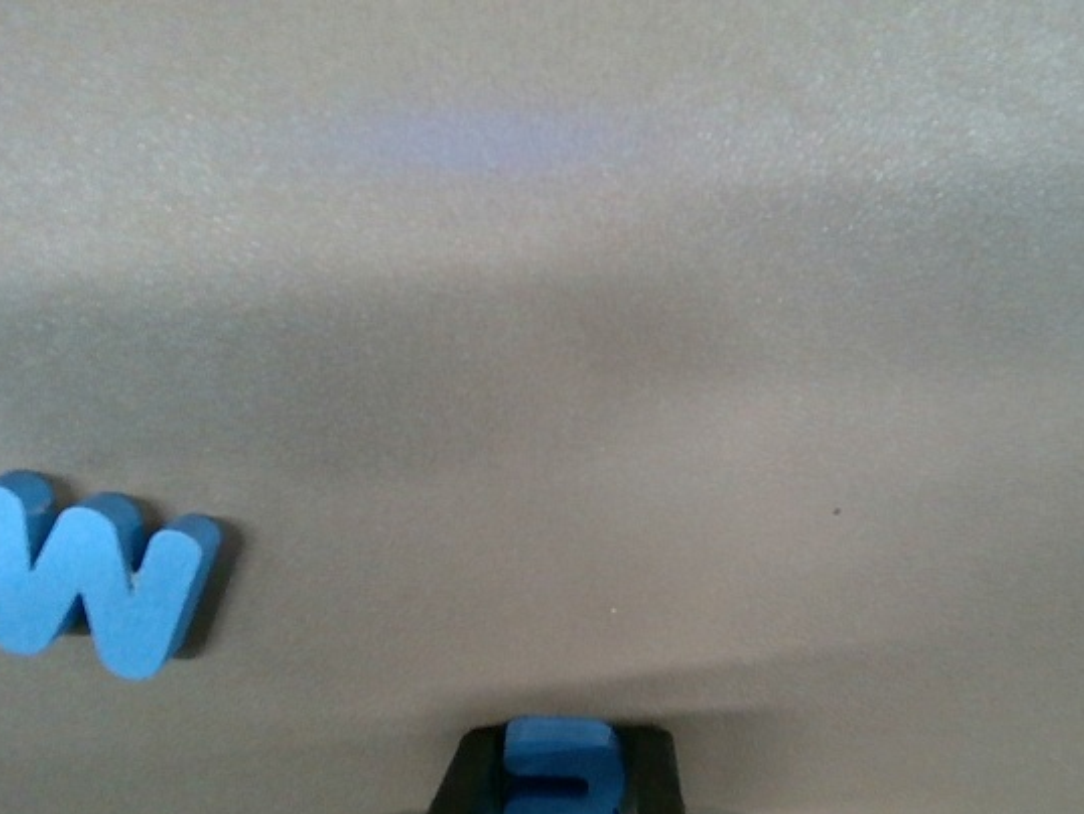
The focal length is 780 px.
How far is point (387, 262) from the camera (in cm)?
12.8
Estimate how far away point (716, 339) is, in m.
0.134
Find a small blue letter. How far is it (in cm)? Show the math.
Location: (559, 800)
Edges: (505, 803), (624, 806)
Size in pixels = sqrt((624 - 505)^2 + (806 - 803)^2) = 119 px
True size ≈ 2.3 cm
Distance from the camera = focal length * true size / size in pixels = 780 * 2.3 / 119 = 15.1 cm
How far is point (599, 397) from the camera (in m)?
0.136
